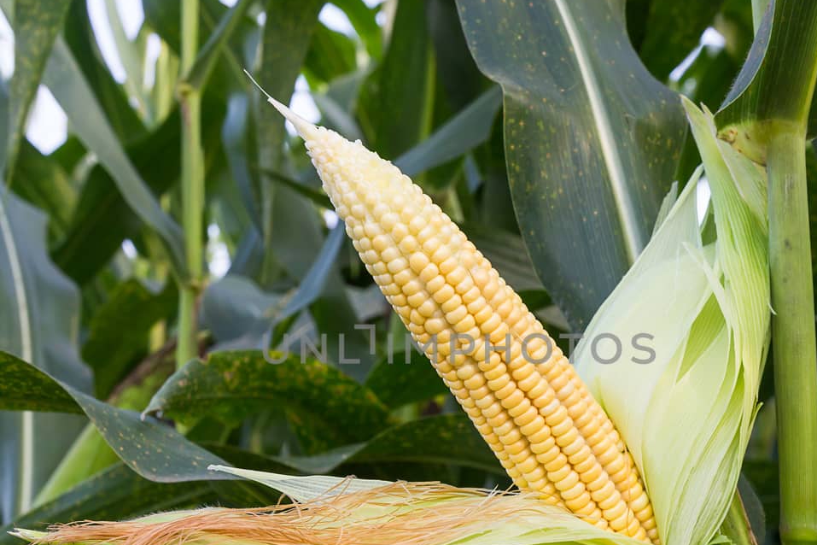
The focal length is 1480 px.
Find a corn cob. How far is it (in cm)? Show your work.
Pixel: (482, 342)
Edge pixels: (286, 108), (642, 539)
Apparent span = √((642 - 286)² + (539 - 108)²) = 559 px
Physical span ≈ 18.4 cm
Depth = focal length × physical span / apparent span = 1480 × 18.4 / 559 = 48.7 cm
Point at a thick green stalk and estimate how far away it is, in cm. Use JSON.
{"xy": [791, 451], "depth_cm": 51.4}
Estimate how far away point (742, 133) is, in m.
0.541
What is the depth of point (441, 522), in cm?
48.5
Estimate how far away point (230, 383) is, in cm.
69.0
